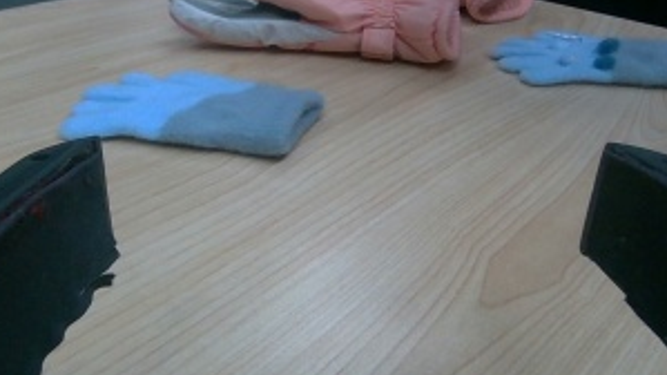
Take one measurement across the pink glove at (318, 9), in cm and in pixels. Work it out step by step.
Physical span: about 19.7 cm
Edges: (170, 3), (458, 16)
Span in pixels = sqrt((458 - 170)^2 + (16 - 3)^2) = 288 px
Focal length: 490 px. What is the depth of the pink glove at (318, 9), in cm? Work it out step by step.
Distance from the camera = focal length * physical span / span in pixels = 490 * 19.7 / 288 = 33.5 cm
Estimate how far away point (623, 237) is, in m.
0.081
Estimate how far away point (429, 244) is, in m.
0.188
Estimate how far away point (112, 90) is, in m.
0.286
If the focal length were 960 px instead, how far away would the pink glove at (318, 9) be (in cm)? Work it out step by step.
Distance from the camera = focal length * physical span / span in pixels = 960 * 19.7 / 288 = 65.7 cm
